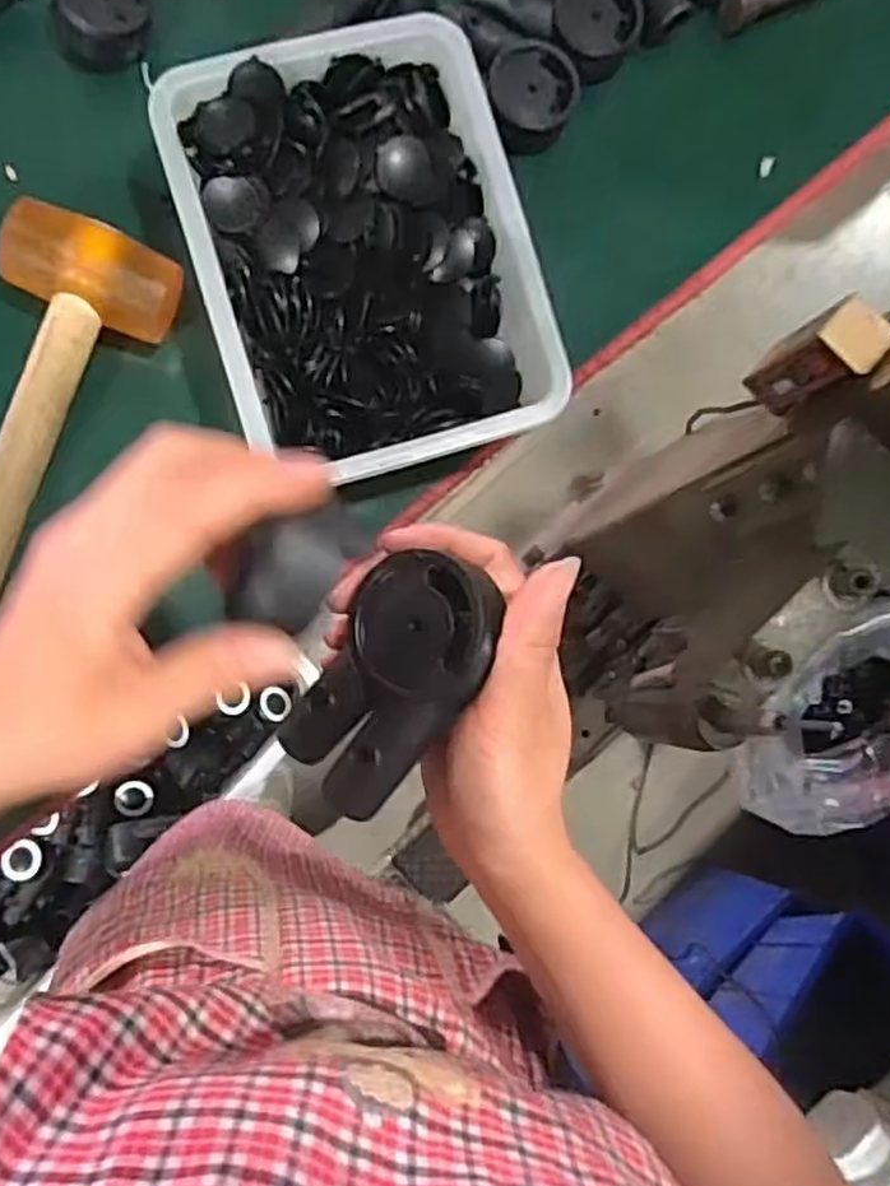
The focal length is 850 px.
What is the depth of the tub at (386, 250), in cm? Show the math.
Endpoints: (294, 38), (422, 467)
Actual size ≈ 25.7 cm
Size in pixels = sqrt((422 - 294)^2 + (467 - 38)^2) = 448 px
Distance from the camera = focal length * actual size / size in pixels = 850 * 25.7 / 448 = 48.8 cm
